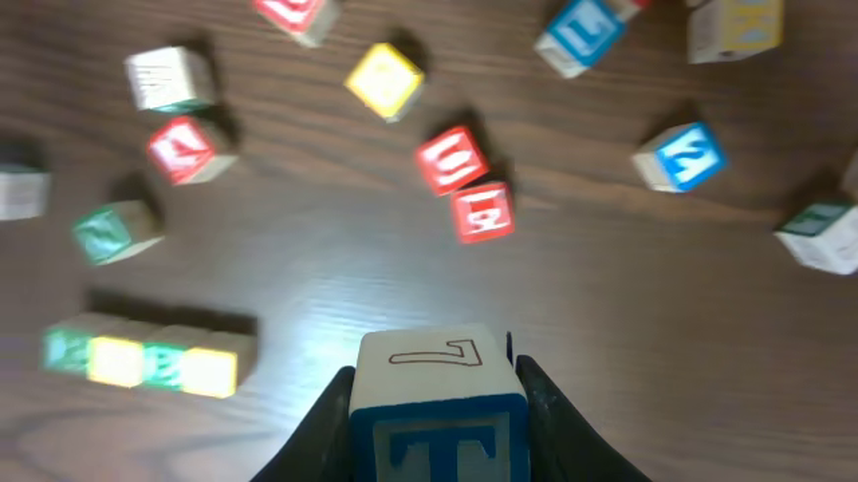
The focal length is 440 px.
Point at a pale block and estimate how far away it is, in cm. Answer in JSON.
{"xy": [818, 234], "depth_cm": 24.7}
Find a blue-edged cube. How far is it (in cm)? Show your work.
Pixel: (680, 158)
Edges: (663, 134), (697, 185)
Span in the image = √((697 − 663)² + (185 − 134)²) = 61 px
Actual span ≈ 3.5 cm
Depth = focal length × actual span ÷ span in the image = 440 × 3.5 ÷ 61 = 25.2 cm
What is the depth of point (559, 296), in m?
0.288
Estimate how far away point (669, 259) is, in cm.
28.2
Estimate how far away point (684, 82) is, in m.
0.265
